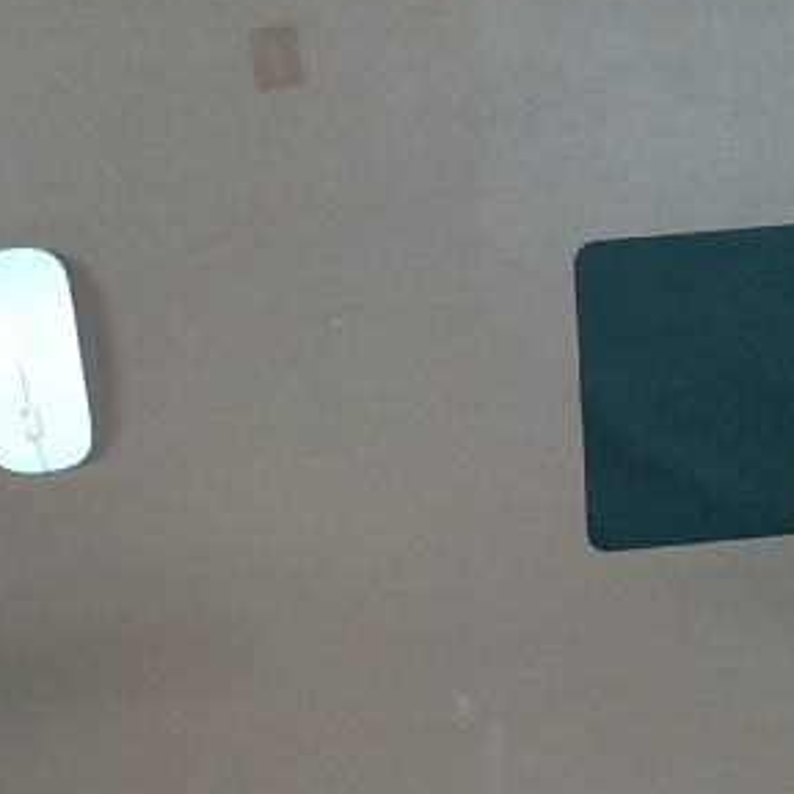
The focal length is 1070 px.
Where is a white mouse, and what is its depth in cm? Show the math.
Location: (12, 293)
Edges: (5, 252), (40, 473)
Apparent size = sqrt((40 - 5)**2 + (473 - 252)**2) = 224 px
Physical size ~ 11.2 cm
Distance from the camera = focal length * physical size / apparent size = 1070 * 11.2 / 224 = 53.5 cm
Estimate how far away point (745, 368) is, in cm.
55.1
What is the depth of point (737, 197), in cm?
53.5
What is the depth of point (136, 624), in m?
0.57
